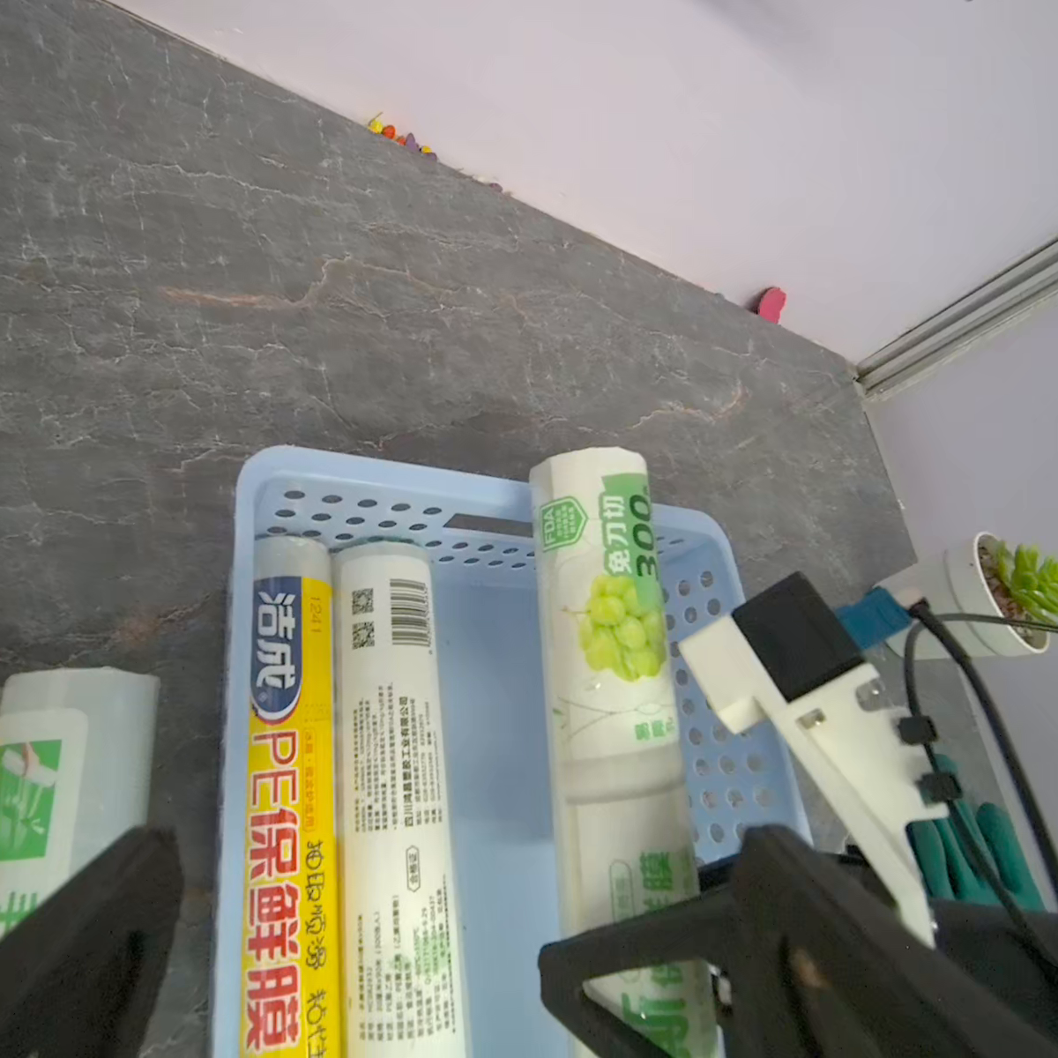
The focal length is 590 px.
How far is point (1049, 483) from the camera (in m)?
0.59
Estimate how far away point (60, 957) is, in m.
0.07
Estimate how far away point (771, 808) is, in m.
0.28
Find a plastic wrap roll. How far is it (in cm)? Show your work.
Location: (406, 1004)
Endpoints: (343, 802), (448, 799)
Apparent span = sqrt((448 - 343)^2 + (802 - 799)^2) = 105 px
True span ≈ 4.0 cm
Depth = focal length * true span / apparent span = 590 * 4.0 / 105 = 22.5 cm
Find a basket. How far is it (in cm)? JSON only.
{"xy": [330, 497], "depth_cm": 23.5}
